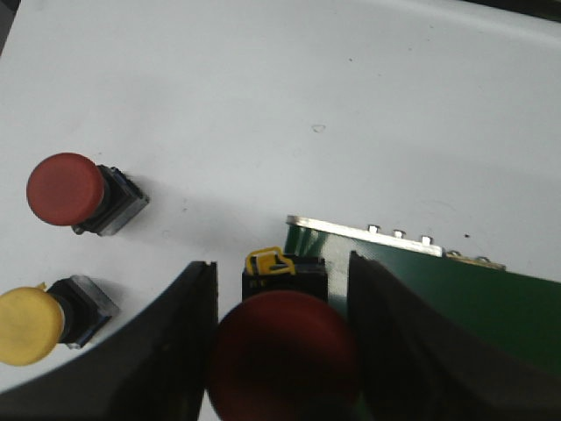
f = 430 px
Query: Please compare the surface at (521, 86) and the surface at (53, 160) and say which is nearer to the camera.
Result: The surface at (53, 160)
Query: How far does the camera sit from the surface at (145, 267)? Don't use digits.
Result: Eleven inches
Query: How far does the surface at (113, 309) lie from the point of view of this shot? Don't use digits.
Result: Eleven inches
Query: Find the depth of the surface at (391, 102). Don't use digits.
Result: Twelve inches
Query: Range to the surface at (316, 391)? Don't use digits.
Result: Four inches
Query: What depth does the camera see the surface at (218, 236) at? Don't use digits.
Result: Twelve inches
